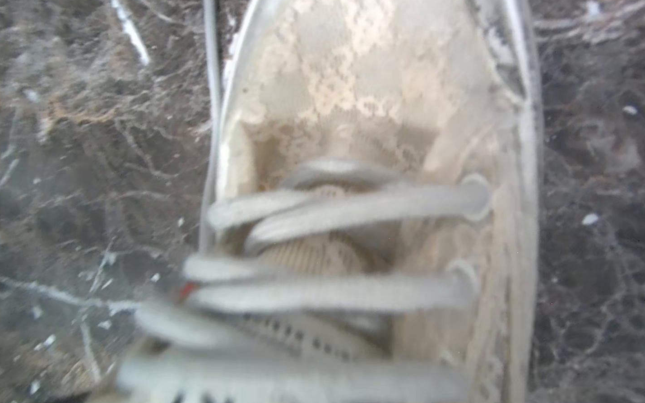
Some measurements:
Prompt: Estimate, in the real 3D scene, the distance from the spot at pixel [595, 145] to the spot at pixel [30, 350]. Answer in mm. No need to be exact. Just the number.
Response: 308

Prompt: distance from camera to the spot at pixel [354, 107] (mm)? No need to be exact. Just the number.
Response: 85

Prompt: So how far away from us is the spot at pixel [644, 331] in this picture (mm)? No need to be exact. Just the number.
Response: 88

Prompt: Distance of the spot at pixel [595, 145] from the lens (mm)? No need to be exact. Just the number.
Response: 97

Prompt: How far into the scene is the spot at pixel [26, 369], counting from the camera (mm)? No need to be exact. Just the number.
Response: 194

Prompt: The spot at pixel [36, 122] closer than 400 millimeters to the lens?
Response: Yes

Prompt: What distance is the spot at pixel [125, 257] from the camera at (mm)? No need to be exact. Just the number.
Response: 169

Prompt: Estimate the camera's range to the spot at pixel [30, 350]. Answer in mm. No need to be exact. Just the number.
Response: 193

